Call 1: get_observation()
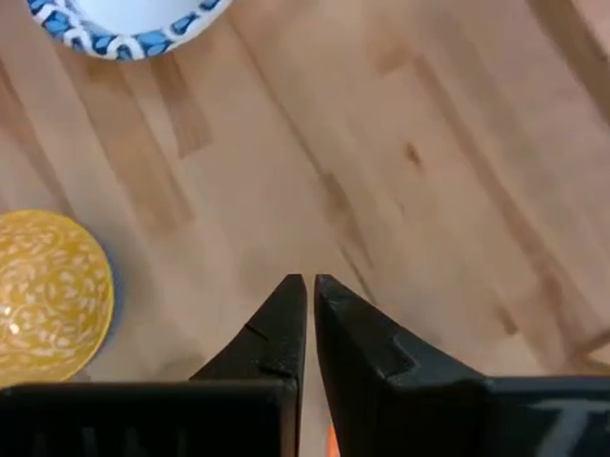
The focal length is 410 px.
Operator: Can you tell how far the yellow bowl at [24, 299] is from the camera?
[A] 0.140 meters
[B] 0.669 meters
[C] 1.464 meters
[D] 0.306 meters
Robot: D
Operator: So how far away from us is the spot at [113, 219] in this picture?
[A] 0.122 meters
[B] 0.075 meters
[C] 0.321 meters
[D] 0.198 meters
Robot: C
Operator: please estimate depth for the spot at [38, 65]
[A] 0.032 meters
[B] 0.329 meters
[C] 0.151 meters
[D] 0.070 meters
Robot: B
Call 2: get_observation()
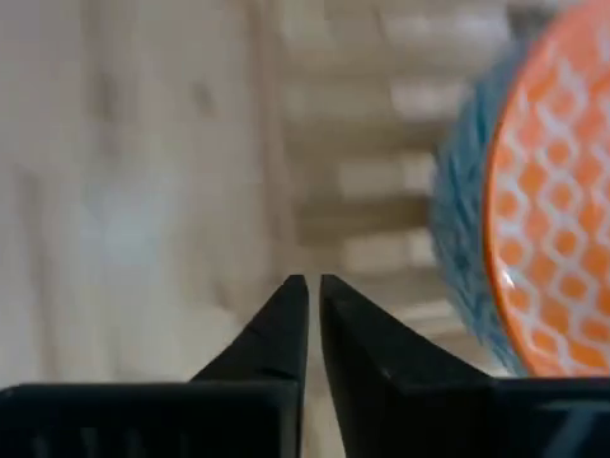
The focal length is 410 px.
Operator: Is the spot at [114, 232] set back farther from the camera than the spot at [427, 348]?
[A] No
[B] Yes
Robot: B
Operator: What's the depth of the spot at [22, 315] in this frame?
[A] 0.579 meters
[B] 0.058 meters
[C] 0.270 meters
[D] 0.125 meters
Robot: C
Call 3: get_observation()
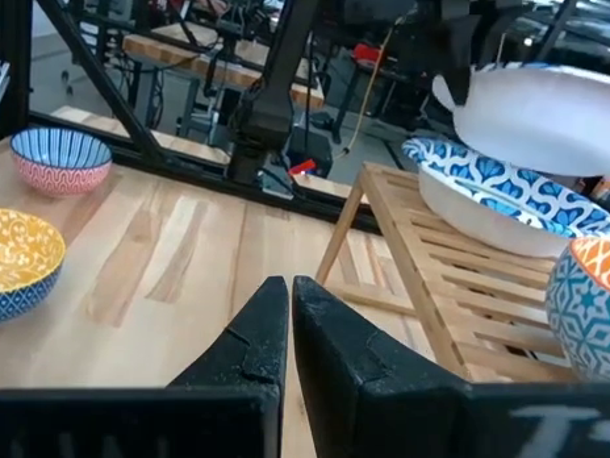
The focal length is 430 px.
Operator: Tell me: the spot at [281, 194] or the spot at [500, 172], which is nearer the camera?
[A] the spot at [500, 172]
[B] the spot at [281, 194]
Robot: A
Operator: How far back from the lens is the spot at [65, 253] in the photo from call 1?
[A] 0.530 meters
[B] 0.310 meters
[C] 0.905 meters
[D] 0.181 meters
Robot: B
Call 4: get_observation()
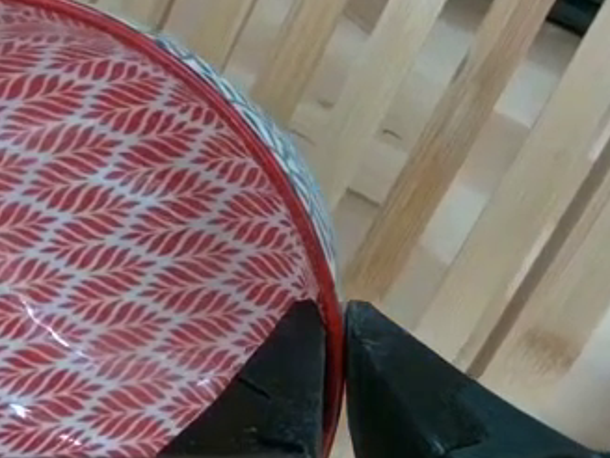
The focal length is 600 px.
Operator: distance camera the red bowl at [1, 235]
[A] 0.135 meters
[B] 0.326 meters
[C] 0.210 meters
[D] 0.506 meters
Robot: A
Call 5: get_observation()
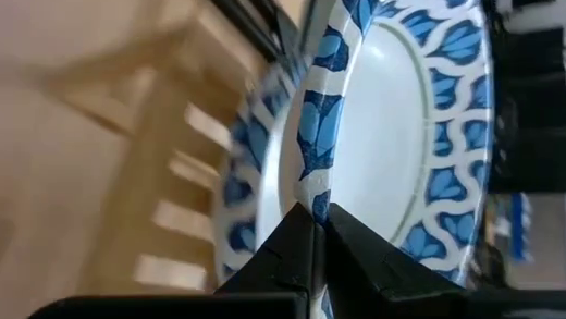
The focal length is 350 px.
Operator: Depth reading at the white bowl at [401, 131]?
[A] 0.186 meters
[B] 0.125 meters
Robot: A
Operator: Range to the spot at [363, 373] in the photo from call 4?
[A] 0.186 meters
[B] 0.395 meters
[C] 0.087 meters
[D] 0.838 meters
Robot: C
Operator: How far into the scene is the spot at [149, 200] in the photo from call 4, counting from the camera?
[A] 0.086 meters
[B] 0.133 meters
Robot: B
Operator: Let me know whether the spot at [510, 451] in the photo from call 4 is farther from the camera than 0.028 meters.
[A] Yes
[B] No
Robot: A
